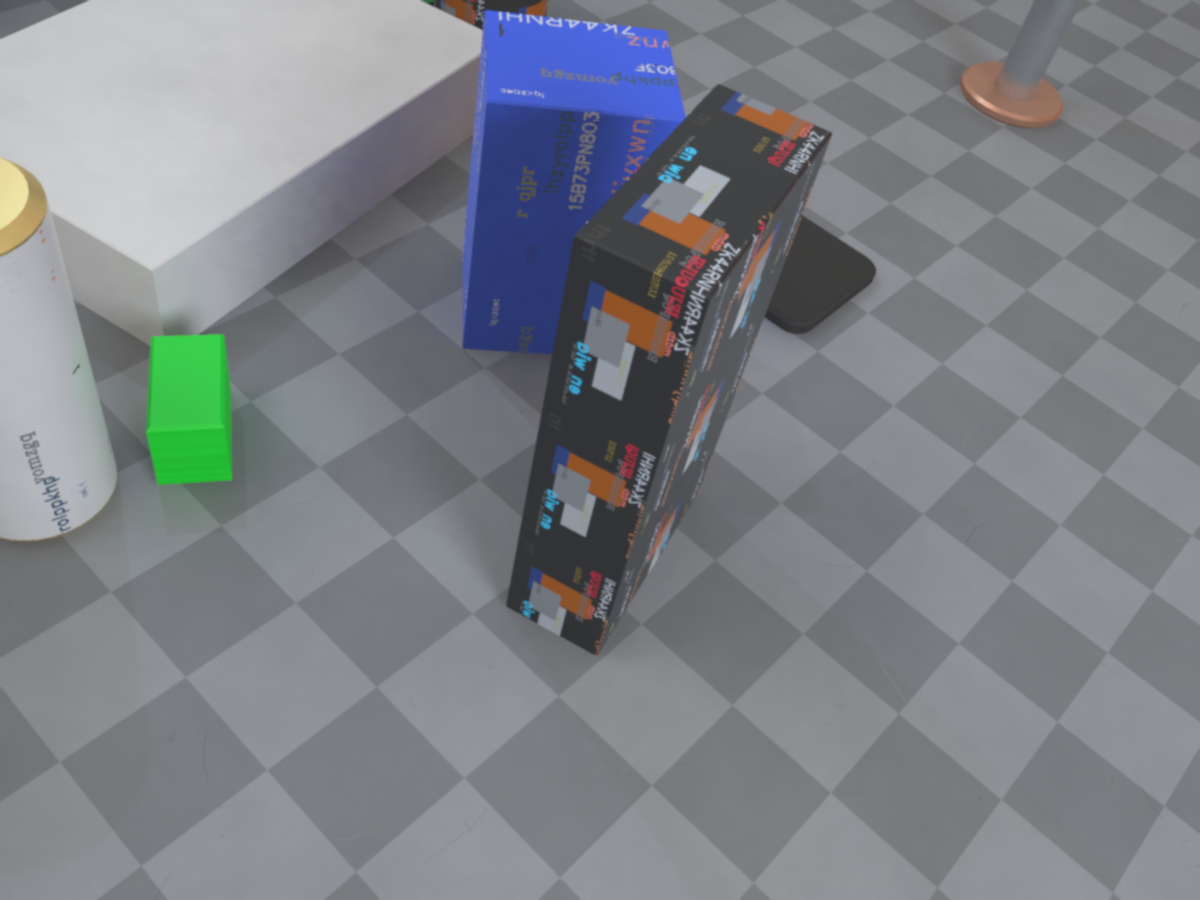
Estimate how far from the lens the box near (551, 160) is. I need it in centimeters. approx. 42 cm
Can you tell me which is farther away, pixel (793, 419) or the block near (189, 409)? pixel (793, 419)
Is it the case that pixel (1049, 650) is closer to the camera than pixel (448, 241)? True or false? true
What depth would a depth sensor at the camera report for pixel (322, 216)? I need it in centimeters. approx. 51 cm
How much distance separates the camera from pixel (506, 94)? I need it in centimeters. approx. 40 cm
How far is the block near (189, 409) located from the box near (551, 160)? I need it in centimeters. approx. 16 cm
Let me know the depth of pixel (240, 117). I need it in centimeters. approx. 50 cm
Estimate how far pixel (506, 94) lies from pixel (793, 419) in the physical scene. I need it in centimeters. approx. 19 cm
